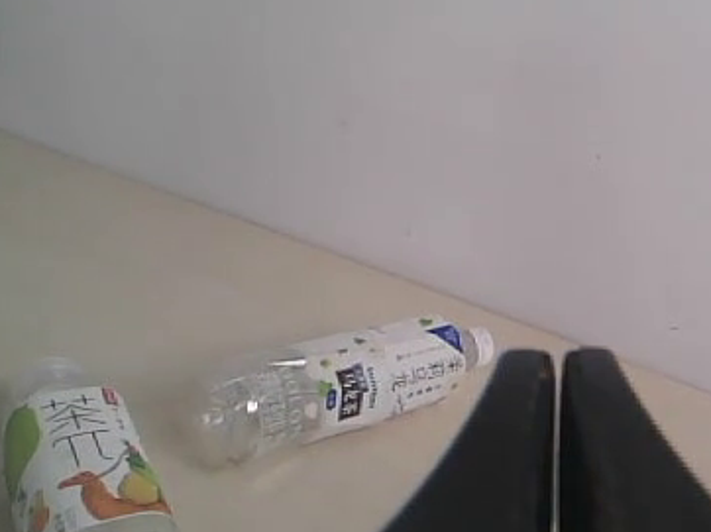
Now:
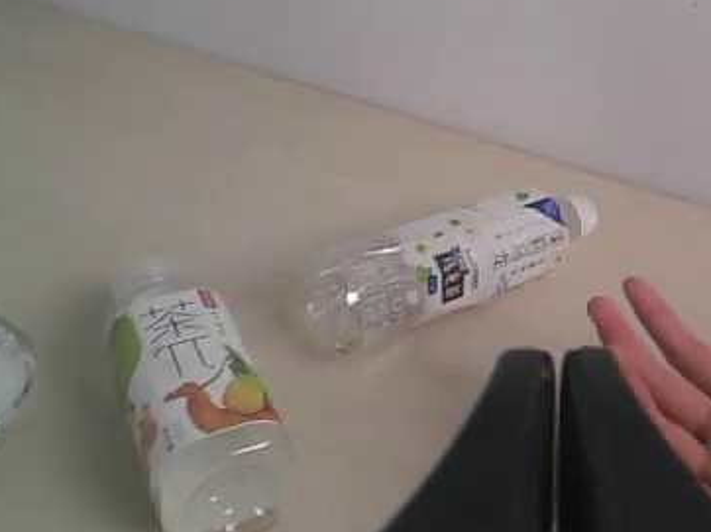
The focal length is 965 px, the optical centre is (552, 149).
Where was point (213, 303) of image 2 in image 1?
[114, 400]
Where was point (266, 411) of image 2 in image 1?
[160, 504]
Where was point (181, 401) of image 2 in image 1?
[76, 489]
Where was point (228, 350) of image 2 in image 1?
[127, 445]
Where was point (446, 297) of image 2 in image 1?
[343, 414]
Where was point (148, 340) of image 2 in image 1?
[47, 430]
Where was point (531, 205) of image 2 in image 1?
[433, 331]
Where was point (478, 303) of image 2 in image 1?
[372, 424]
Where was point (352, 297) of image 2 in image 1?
[252, 406]
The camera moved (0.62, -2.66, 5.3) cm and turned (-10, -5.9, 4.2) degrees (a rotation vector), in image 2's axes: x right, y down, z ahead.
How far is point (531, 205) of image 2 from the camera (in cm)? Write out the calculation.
Match in image 1: (433, 331)
Lens distortion: small
Without the rotation = (433, 331) rotated by (10, 5.9, -4.2) degrees = (542, 164)
Disparity in y = 164 - 205 = -41 px
Pixels from centre = 164 - 149 = 15 px
Depth = (focal length * move down - pixels from centre * move ahead) / disparity = (965 * (-2.66) - 15 * 5.3) / (-41) = (-2566.9 - 79.5) / (-41) = -2646.4 / (-41) = 64.5 cm
